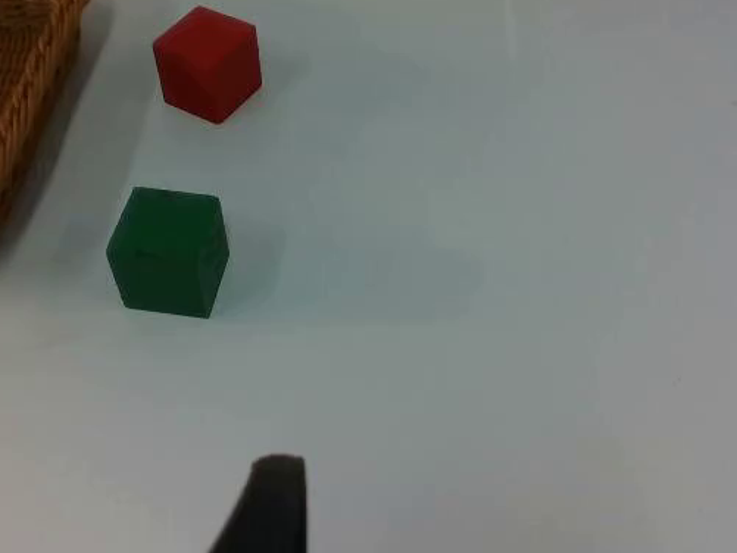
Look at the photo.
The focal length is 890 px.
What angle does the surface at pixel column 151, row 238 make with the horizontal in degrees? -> 1
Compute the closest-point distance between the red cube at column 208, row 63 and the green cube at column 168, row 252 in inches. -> 4.3
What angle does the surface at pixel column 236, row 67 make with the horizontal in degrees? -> 89
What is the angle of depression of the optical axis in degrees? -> 50
